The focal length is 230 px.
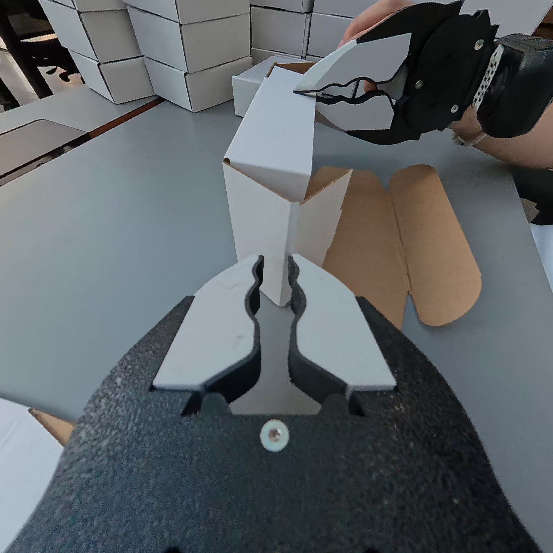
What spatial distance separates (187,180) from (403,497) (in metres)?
0.326

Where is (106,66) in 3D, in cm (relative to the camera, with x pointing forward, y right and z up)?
(36.6, -26.9, 33.1)

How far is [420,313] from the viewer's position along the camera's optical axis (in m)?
0.195

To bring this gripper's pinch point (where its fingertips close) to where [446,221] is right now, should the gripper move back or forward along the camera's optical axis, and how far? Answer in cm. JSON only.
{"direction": "forward", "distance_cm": 6.7}

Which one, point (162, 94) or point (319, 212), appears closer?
point (319, 212)

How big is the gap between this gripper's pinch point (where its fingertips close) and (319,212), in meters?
0.041

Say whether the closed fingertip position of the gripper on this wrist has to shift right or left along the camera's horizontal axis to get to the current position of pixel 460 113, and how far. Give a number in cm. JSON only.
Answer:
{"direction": "right", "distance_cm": 16.6}

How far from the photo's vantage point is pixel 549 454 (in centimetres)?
14.6

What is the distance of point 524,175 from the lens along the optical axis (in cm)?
37.9

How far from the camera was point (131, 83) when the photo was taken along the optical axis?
39.9 centimetres

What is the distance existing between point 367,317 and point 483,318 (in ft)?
0.612

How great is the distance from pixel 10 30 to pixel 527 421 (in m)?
2.257

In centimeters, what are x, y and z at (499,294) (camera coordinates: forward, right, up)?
(21.5, 20.6, -1.7)

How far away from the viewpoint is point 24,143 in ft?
1.047

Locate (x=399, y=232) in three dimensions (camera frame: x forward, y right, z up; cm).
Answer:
(25.6, 13.5, 4.8)

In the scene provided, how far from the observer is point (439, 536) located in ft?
0.121

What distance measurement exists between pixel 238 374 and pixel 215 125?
42.9 cm

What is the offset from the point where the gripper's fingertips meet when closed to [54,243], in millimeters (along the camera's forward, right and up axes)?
(79, -212, 21)

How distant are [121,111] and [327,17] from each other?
1.263ft

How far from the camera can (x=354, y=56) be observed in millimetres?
184

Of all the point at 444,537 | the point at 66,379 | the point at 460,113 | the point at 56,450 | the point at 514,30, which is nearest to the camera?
the point at 444,537

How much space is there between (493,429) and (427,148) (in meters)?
0.390

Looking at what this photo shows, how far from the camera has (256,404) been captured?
15.4 cm

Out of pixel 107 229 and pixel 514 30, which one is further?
pixel 514 30

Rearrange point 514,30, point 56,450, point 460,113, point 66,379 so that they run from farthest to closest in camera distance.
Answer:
point 514,30 > point 460,113 > point 66,379 > point 56,450

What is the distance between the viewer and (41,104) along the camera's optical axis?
1.280 ft
